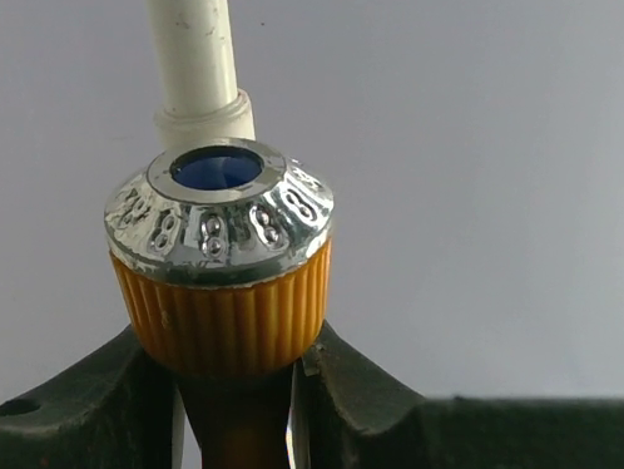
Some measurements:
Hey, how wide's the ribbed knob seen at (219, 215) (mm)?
Looks like 36 millimetres.
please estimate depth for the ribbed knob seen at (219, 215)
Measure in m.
About 0.085 metres.
